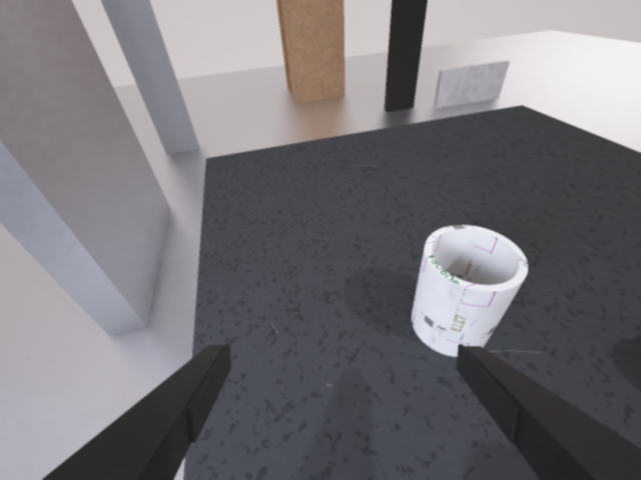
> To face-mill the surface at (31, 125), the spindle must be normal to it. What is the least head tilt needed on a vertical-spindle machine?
Roughly 90 degrees.
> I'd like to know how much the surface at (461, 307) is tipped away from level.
Roughly 89 degrees.
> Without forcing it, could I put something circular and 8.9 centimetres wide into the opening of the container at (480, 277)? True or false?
False.
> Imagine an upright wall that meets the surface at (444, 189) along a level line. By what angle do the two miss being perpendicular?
Roughly 0 degrees.
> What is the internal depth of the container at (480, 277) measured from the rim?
Roughly 5.5 centimetres.
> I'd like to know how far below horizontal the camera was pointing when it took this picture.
Roughly 41 degrees.
